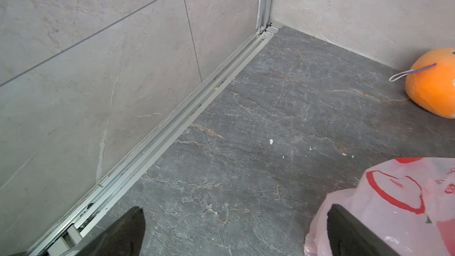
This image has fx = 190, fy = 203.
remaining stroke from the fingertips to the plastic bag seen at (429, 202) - 69 mm
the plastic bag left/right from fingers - 199 mm right
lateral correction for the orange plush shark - 371 mm right
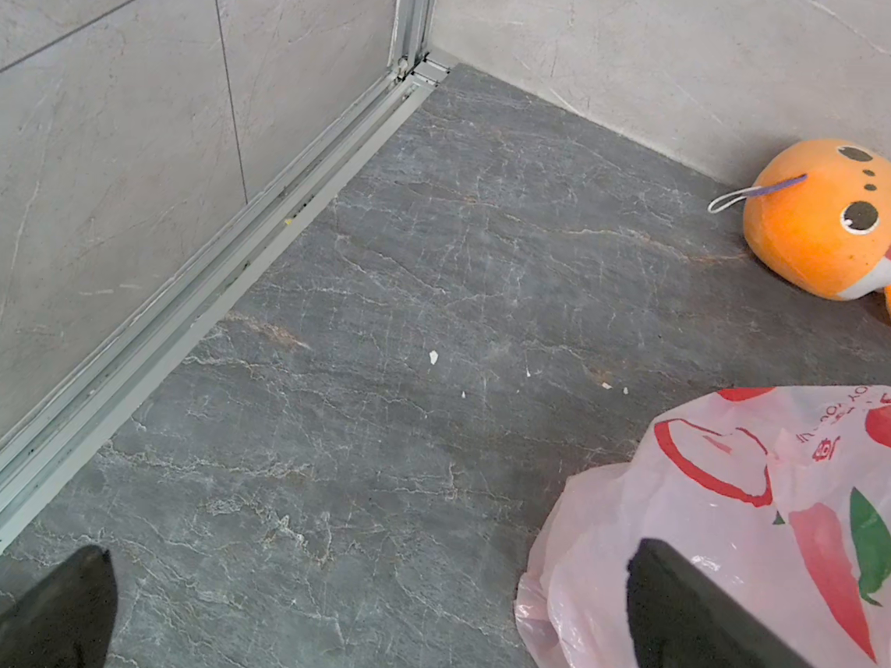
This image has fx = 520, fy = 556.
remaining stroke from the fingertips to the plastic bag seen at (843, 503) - 87 mm
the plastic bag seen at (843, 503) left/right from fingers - 188 mm right
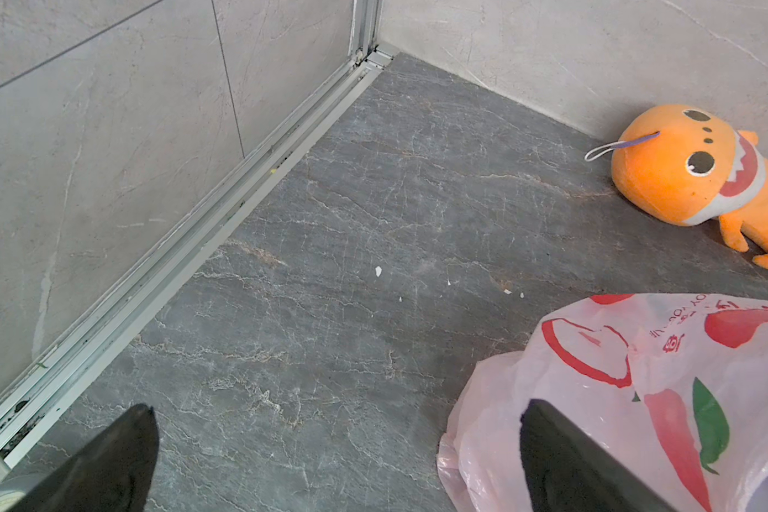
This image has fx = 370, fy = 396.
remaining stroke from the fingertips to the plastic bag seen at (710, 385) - 64 mm
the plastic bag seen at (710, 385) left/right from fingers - 180 mm right
